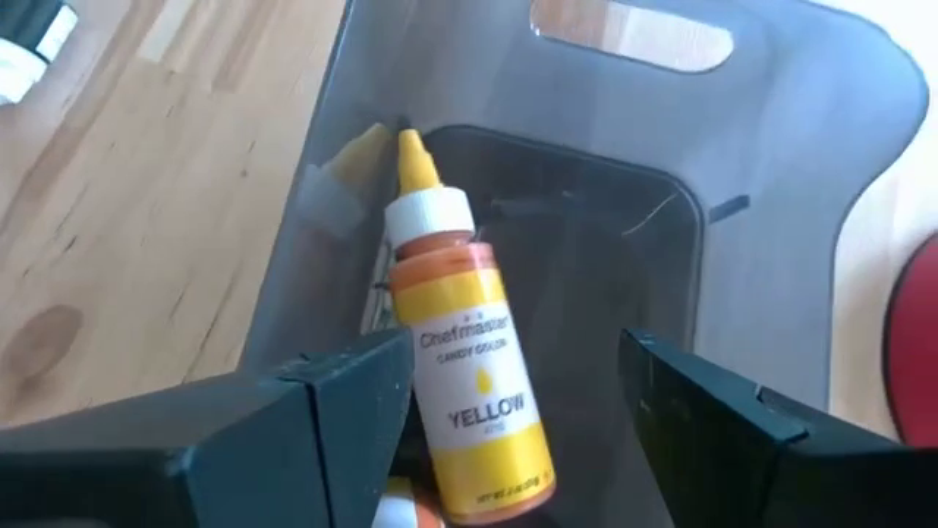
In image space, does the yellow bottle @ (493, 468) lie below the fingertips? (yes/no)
Yes.
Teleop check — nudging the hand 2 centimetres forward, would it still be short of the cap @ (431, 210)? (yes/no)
Yes
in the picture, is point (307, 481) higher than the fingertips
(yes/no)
No.
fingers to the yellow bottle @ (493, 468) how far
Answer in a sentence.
Measured at the fingertips, my distance to the yellow bottle @ (493, 468) is 3 centimetres.
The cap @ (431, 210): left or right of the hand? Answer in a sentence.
Relative to my fingers, the cap @ (431, 210) is on my left.
